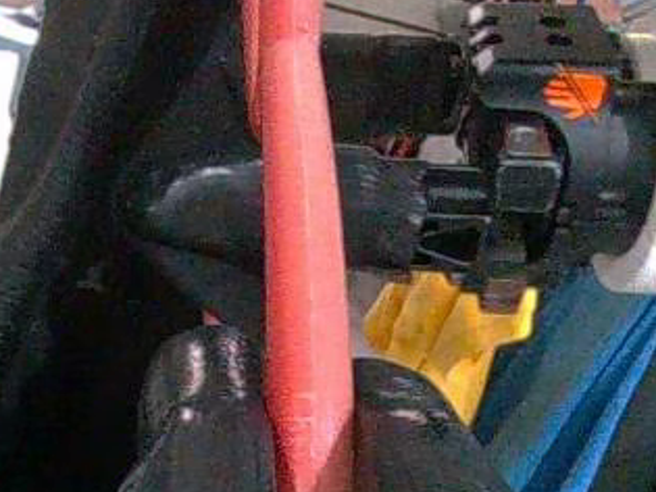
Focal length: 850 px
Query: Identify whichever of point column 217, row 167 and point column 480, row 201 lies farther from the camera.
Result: Point column 480, row 201 is more distant.
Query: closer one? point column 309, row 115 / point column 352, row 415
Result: It's point column 352, row 415.
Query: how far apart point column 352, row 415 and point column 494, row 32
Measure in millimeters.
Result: Straight line: 135mm.
